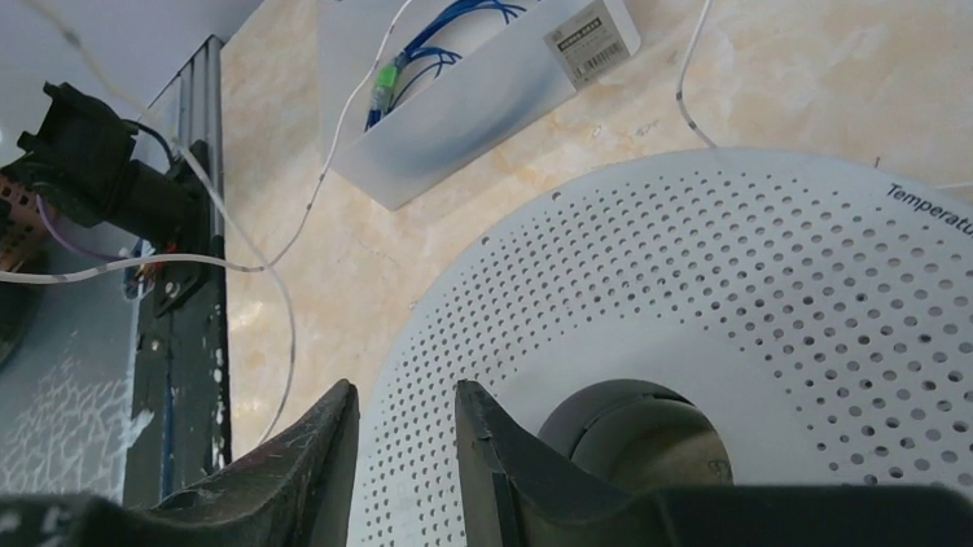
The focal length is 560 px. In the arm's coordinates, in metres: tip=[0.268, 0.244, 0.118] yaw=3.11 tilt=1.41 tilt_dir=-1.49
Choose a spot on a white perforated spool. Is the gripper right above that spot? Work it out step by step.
White perforated spool: pixel (733, 275)
Going straight down, the gripper lands at: (566, 468)
Offset right in the image ≈ 0.080 m
Offset up in the image ≈ 0.026 m
Image right, in the arm's axes = (cos(yaw), sin(yaw)) = (cos(3.11), sin(3.11)) = (-1.000, 0.032)
Image up, in the arm's axes = (-sin(yaw), cos(yaw)) = (-0.032, -1.000)
Move = offset right × image right + offset up × image up = 0.080 × (-1.000, 0.032) + 0.026 × (-0.032, -1.000) = (-0.081, -0.023) m
New position = tip + move = (0.268, 0.244) + (-0.081, -0.023) = (0.187, 0.221) m
Length of the move = √((-0.081)² + (-0.023)²) = 0.084 m
Lined up (within 0.02 m)? 0.084 ≥ 0.02, so no
